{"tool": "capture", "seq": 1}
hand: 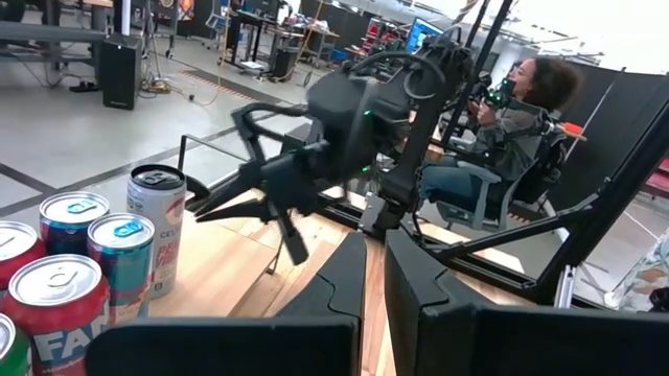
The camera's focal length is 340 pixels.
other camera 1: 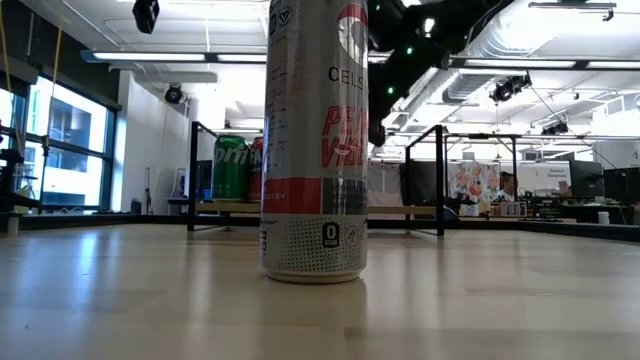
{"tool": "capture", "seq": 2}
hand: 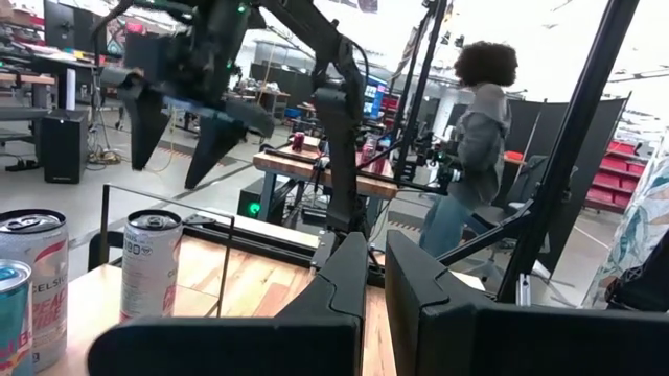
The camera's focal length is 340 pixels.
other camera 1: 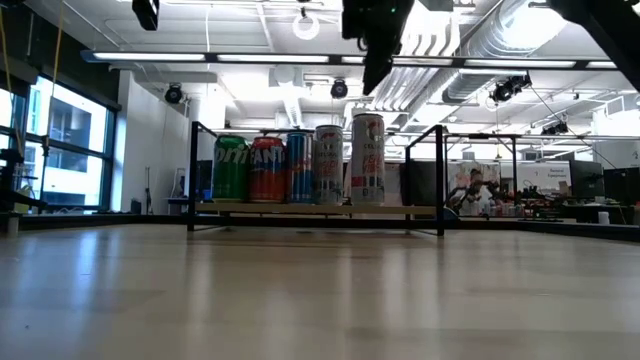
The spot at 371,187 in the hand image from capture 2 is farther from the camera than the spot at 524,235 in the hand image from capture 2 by 1058 millimetres.
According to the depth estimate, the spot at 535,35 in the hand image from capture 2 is 4389 millimetres from the camera.
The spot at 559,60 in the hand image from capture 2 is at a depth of 4361 millimetres.
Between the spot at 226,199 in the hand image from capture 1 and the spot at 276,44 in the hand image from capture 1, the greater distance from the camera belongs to the spot at 276,44 in the hand image from capture 1.
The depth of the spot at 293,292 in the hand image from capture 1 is 557 millimetres.
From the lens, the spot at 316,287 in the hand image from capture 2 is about 67 millimetres away.
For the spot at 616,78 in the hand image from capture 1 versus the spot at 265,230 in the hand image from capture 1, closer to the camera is the spot at 265,230 in the hand image from capture 1.
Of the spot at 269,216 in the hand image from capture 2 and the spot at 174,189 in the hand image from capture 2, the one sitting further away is the spot at 174,189 in the hand image from capture 2.
